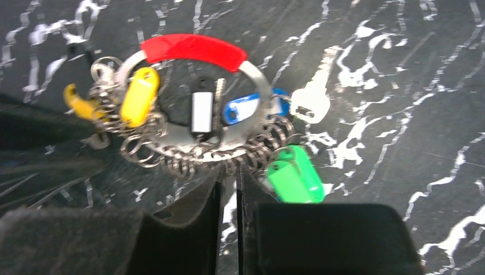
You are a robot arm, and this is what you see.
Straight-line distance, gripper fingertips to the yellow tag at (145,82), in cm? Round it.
10 cm away.
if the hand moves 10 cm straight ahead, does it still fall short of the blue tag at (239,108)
no
